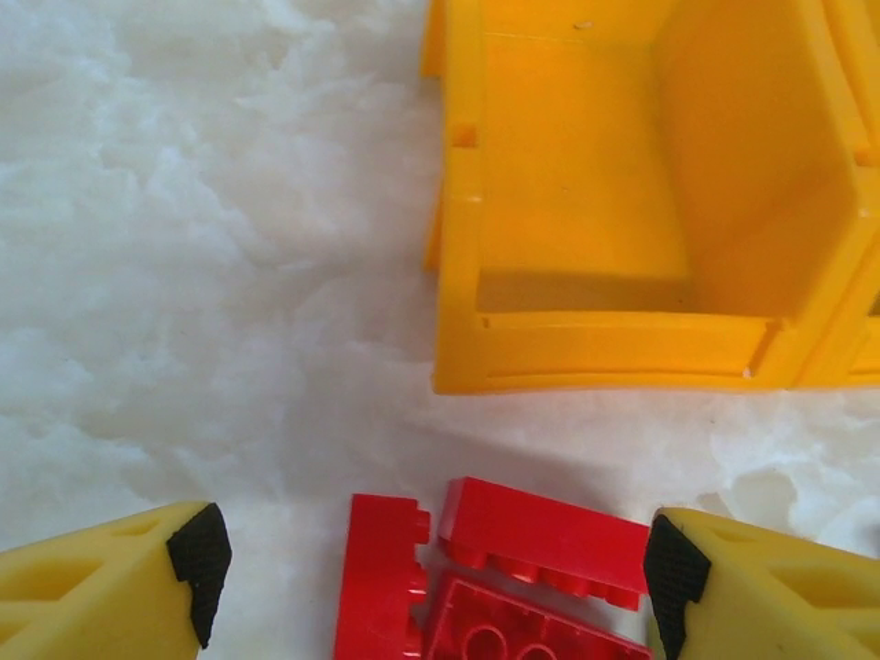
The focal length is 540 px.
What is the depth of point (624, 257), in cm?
21.9
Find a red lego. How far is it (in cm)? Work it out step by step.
Position in the image: (382, 576)
Opposite edges: (343, 576), (426, 585)
Span in the image = sqrt((426 - 343)^2 + (585 - 576)^2) = 83 px
True span ≈ 2.3 cm
Distance = focal length * true span / span in the image = 540 * 2.3 / 83 = 15.0 cm
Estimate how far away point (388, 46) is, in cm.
23.9
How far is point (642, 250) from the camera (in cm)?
22.0
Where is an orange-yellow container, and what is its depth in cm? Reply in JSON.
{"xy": [657, 216], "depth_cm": 22.6}
